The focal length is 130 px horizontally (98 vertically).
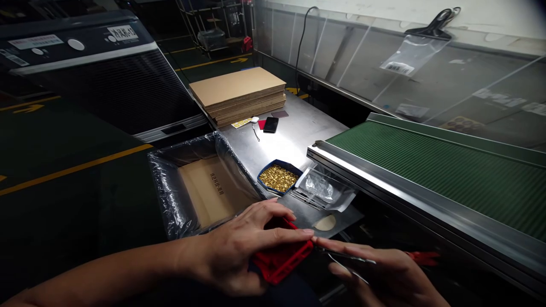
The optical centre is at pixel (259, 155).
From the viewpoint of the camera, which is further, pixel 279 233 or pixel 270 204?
pixel 270 204

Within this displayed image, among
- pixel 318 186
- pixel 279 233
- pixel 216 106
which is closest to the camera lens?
pixel 279 233

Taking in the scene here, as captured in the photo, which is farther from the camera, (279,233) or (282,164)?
(282,164)

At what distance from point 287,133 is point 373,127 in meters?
0.40

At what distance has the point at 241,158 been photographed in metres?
0.72

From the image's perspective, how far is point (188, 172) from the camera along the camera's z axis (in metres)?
0.81

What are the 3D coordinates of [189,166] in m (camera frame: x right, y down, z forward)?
(-0.434, 0.094, 0.836)

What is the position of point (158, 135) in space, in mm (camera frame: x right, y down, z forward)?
(-871, -220, 1160)

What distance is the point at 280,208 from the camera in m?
0.19

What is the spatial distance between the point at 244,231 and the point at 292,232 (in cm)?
5.9

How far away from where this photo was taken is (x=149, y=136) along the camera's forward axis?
3.700 ft

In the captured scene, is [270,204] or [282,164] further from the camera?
[282,164]

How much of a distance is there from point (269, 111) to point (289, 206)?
0.75 meters

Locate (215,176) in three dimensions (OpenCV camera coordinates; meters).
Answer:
(-0.256, 0.166, 0.786)

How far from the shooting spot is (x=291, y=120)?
84.9 centimetres

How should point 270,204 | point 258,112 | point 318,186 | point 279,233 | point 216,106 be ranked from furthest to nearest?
point 258,112
point 216,106
point 318,186
point 270,204
point 279,233

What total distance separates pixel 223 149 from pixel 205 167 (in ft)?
0.83

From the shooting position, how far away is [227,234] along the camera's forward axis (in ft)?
0.56

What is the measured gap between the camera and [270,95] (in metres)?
0.80

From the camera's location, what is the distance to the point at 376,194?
0.39 m

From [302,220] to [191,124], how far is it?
1.24m

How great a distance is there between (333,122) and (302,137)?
250 mm

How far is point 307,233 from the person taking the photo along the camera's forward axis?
0.559 feet
